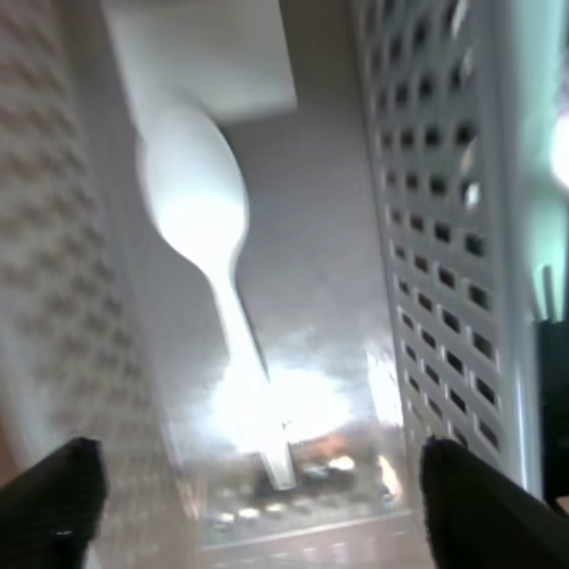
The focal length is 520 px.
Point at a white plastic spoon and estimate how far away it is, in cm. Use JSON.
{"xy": [192, 176], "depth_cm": 19.5}
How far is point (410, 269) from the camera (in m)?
0.182
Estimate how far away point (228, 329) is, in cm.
21.3
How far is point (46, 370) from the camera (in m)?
0.137
